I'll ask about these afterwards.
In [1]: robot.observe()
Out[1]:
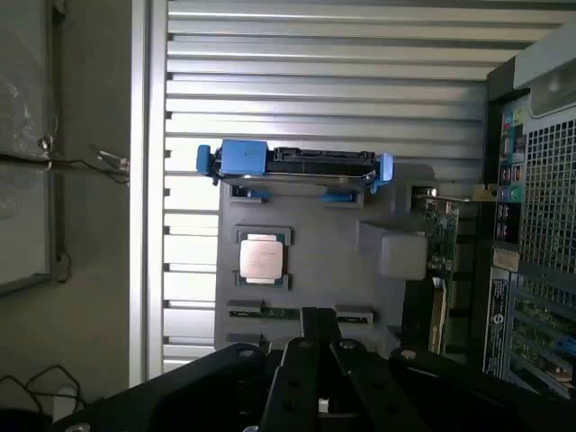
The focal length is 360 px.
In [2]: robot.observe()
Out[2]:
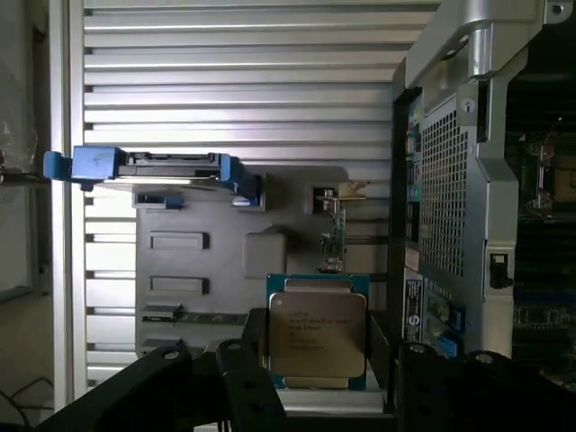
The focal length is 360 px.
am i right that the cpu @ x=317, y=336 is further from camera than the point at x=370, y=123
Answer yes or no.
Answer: no
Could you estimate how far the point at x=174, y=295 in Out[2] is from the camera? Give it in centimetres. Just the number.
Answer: 36.9
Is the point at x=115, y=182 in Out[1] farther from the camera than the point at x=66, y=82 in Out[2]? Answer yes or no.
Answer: yes
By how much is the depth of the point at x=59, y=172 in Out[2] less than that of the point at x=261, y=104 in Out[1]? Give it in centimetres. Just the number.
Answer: 15.3
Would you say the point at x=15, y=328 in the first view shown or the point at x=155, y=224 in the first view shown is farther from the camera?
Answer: point at x=15, y=328 in the first view shown
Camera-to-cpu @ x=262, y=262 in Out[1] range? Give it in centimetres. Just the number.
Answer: 35.1
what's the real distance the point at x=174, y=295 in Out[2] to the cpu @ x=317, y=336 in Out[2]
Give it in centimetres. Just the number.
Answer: 26.2
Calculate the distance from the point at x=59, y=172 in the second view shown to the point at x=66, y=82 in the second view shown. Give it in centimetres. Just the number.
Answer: 23.1
